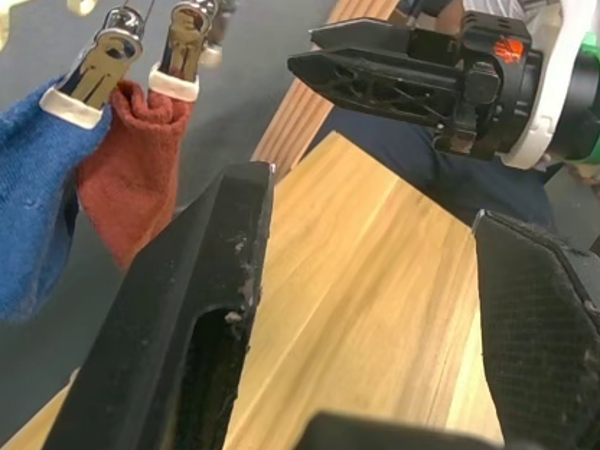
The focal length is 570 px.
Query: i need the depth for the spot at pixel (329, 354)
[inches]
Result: 18.3
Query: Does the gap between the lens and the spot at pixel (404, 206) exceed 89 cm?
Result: no
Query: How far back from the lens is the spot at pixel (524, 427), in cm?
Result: 7.7
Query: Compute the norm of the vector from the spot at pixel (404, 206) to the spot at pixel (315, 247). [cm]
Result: 14.0
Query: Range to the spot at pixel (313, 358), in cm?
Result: 46.0
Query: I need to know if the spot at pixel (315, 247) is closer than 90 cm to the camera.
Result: yes
